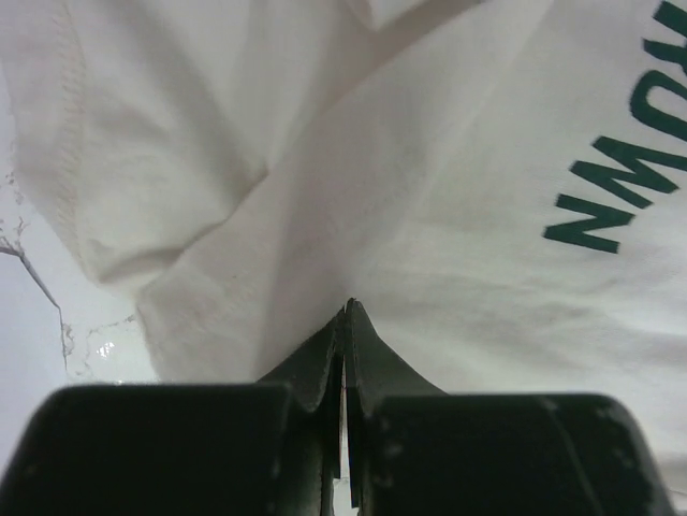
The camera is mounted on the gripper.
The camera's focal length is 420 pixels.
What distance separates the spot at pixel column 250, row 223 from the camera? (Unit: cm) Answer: I'd say 14 centimetres.
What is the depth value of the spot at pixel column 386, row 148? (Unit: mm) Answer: Looks like 128 millimetres.
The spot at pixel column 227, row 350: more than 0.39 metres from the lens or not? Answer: no
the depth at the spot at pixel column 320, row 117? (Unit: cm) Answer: Somewhere near 13 centimetres.
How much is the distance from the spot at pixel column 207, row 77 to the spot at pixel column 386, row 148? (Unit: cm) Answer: Around 6 centimetres, point to point.
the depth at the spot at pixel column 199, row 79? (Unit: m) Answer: It's 0.12 metres away.
